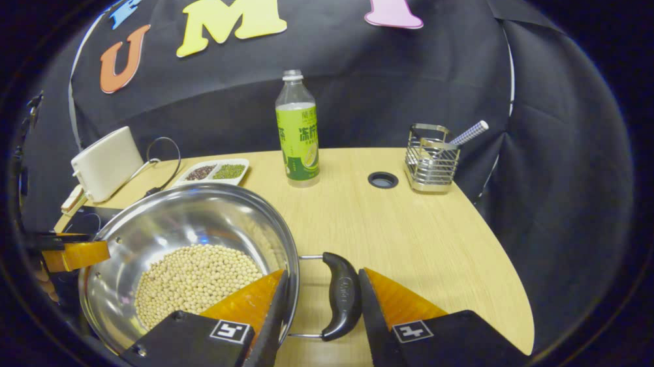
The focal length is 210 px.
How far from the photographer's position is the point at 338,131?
59.4 cm

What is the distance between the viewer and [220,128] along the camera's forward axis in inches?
22.11

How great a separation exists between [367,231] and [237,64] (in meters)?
0.591

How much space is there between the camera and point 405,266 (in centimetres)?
20.9

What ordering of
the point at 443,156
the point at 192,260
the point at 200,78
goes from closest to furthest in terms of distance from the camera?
the point at 192,260
the point at 443,156
the point at 200,78

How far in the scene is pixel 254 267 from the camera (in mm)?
196

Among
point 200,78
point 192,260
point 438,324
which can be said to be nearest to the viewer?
point 438,324

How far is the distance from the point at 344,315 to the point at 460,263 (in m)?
0.182

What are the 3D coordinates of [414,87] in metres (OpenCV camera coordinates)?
(0.255, -0.319, 0.513)

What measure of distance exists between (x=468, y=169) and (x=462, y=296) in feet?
2.115

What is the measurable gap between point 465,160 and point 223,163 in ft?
2.465

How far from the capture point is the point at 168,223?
21.3cm

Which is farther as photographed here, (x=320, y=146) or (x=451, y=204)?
(x=320, y=146)

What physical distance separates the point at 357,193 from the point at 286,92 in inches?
8.41

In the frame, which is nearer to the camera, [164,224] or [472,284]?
[472,284]

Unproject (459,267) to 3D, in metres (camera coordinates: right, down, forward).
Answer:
(0.160, 0.111, 0.193)

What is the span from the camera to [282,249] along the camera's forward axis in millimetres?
168

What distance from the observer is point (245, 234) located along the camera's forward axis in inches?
8.43

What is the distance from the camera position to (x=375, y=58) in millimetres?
471

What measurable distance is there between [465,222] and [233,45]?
72.8cm

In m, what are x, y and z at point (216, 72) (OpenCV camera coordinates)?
(-0.321, -0.380, 0.470)

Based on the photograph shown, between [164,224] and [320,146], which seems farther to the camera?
[320,146]

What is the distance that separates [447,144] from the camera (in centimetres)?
28.1
